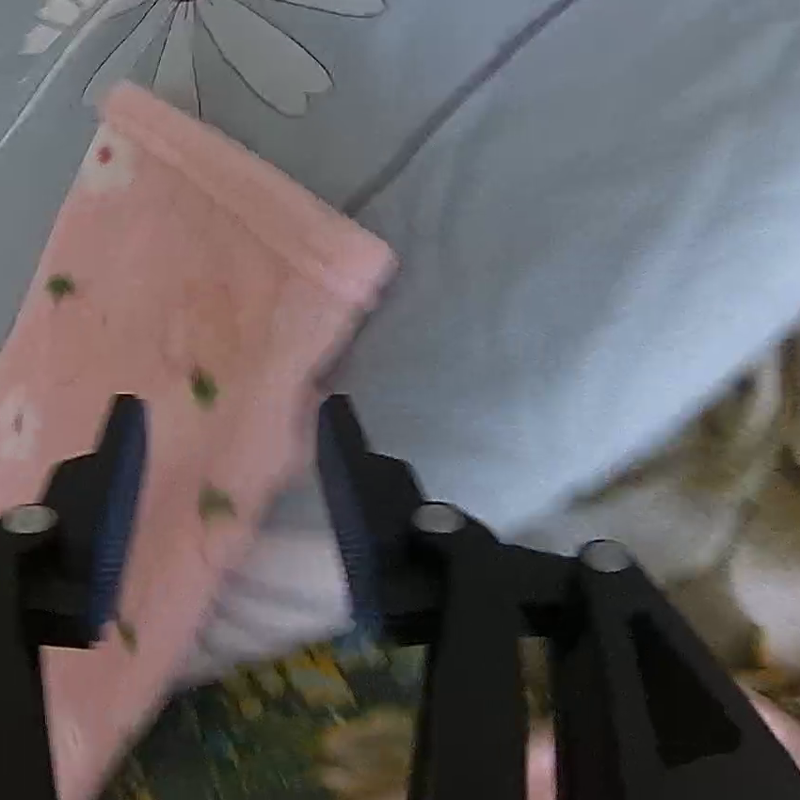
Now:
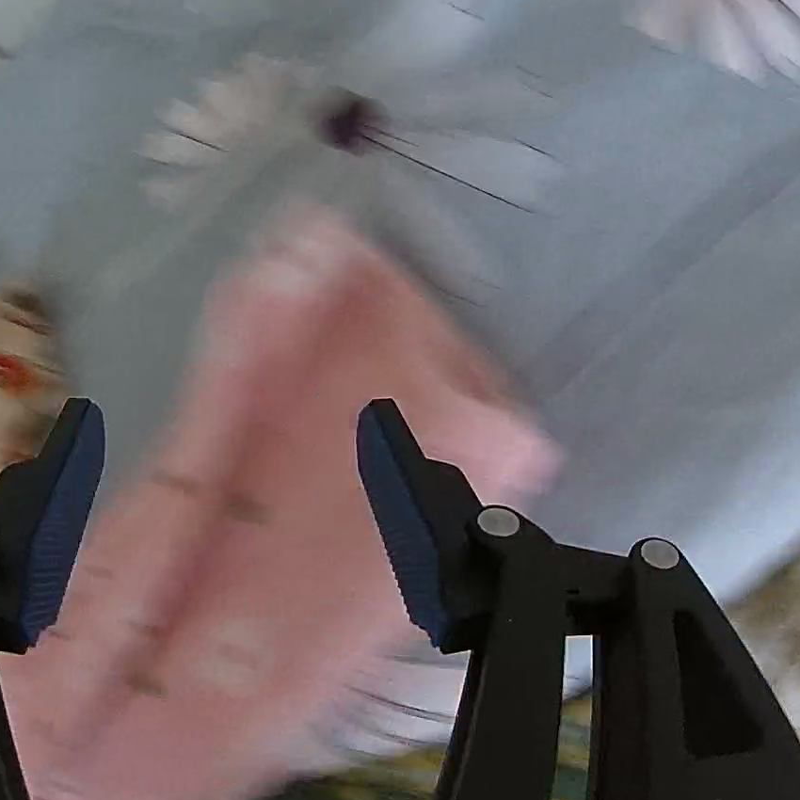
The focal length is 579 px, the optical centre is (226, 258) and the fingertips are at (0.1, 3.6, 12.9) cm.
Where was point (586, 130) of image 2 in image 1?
out of view
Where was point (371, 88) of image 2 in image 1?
out of view
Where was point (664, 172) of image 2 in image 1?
out of view
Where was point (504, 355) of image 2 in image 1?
[337, 165]
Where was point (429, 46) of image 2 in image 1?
out of view
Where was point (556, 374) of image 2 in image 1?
[384, 171]
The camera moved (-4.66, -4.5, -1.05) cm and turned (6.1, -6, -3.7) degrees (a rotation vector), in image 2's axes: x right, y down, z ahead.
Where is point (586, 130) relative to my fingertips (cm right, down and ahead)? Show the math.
Match in image 1: out of view, so can't triangulate
Estimated depth ≈ 19.6 cm
Right of the camera ≈ 14.5 cm
Down from the camera ≈ -5.2 cm
From the fingertips = (right, down, depth) - fingertips = (14.5, -5.2, 19.6) - (0.1, 3.6, 12.9) = (14.4, -8.8, 6.7) cm
Would closing now pinch that exact spot? no
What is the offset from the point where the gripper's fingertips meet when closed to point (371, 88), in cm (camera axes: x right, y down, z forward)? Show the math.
Match in image 1: out of view, so can't triangulate
Estimated depth ≈ 29.1 cm
Right of the camera ≈ 7.7 cm
Down from the camera ≈ -9.0 cm
From the fingertips = (right, down, depth) - fingertips = (7.7, -9.0, 29.1) - (0.1, 3.6, 12.9) = (7.6, -12.6, 16.2) cm
Would closing now pinch that exact spot? no
